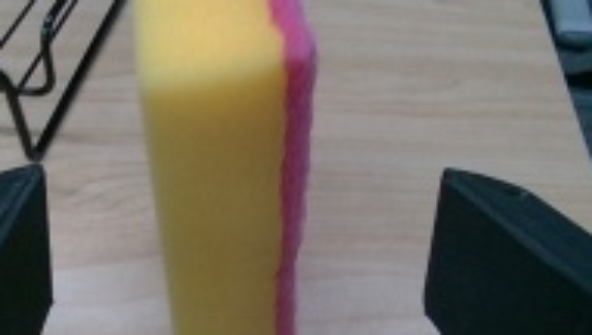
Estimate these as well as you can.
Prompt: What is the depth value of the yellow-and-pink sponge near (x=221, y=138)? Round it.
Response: 12 cm

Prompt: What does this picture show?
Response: It shows a yellow sponge with a pink side standing between two dark gripper fingers, above a light wood-grain surface.

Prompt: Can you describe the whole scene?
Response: A yellow sponge with a pink layer on its right side stands upright over a light wood-grain surface, with a dark gripper finger on either side. Part of a black wire frame is visible at the upper left. Some grey and dark items show at the upper right edge.

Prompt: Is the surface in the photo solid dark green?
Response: No, the surface is light brown with a wood-grain look.

